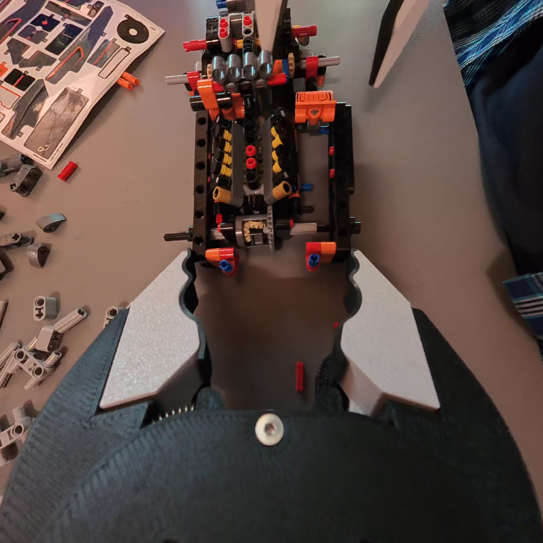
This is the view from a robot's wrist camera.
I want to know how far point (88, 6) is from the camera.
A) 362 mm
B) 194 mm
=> B)
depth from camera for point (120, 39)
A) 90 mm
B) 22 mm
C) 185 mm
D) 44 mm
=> C)
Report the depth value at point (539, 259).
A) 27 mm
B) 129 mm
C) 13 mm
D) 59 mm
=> B)
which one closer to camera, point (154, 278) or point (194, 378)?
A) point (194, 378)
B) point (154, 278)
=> A)
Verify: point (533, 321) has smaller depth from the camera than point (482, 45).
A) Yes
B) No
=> A)
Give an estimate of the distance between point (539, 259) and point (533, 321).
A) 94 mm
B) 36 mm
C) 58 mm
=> B)
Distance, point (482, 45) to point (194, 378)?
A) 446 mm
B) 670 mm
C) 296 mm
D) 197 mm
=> C)
